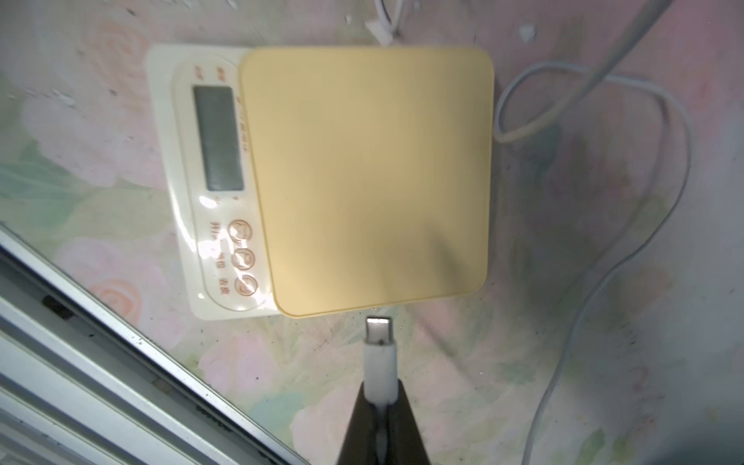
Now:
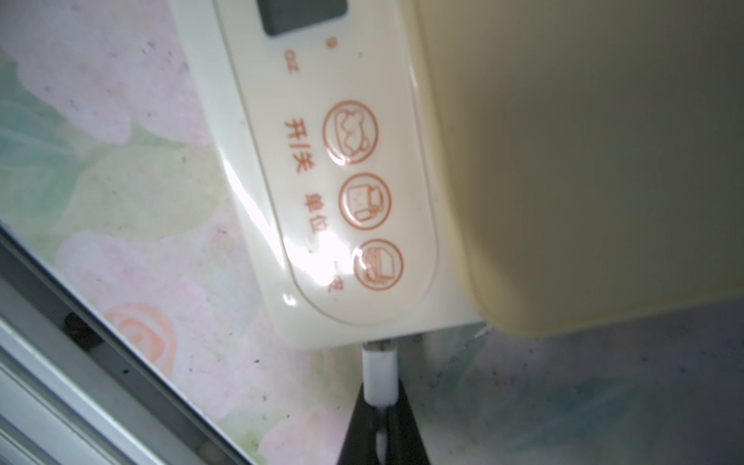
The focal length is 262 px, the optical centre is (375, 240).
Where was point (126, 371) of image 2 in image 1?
[91, 335]
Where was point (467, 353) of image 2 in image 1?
hidden
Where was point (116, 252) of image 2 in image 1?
[101, 249]
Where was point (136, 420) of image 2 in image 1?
[106, 361]
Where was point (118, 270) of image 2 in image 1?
[102, 259]
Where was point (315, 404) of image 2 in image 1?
[234, 331]
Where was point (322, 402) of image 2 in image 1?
[238, 329]
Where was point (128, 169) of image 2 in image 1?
[112, 200]
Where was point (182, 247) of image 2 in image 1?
[147, 244]
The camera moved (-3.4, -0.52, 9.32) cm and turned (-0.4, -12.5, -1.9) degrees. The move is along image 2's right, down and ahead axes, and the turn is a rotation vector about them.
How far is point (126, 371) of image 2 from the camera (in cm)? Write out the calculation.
Same point in image 1: (91, 335)
Lens distortion: small, but non-square pixels can throw off triangulation
Depth by eye ≈ 11.7 cm
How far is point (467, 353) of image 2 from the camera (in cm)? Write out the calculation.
Same point in image 1: hidden, so can't triangulate
Depth by eye ≈ 9.1 cm
